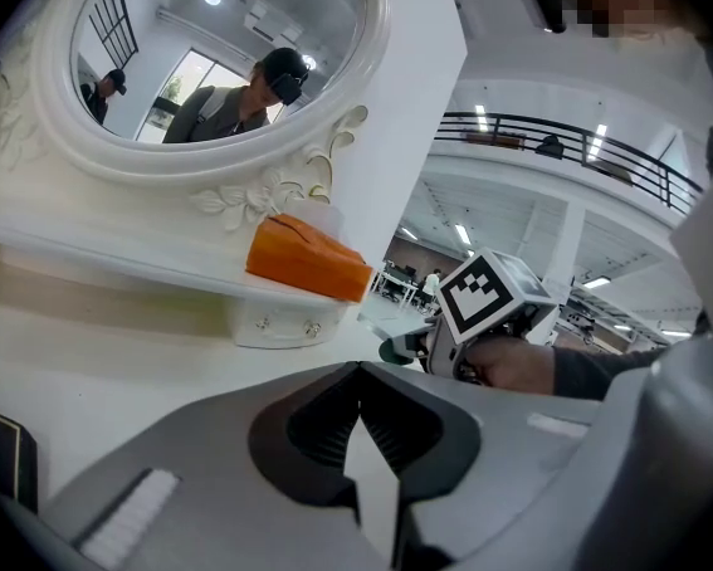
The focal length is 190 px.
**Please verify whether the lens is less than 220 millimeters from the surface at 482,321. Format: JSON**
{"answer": true}

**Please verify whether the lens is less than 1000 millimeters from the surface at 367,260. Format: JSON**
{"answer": true}

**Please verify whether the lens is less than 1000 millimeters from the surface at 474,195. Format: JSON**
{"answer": false}

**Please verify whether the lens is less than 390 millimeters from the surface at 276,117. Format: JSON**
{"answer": true}

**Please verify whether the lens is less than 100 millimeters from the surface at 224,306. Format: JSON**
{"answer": false}

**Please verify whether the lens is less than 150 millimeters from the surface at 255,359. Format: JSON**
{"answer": false}

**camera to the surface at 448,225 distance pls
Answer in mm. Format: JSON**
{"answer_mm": 3857}

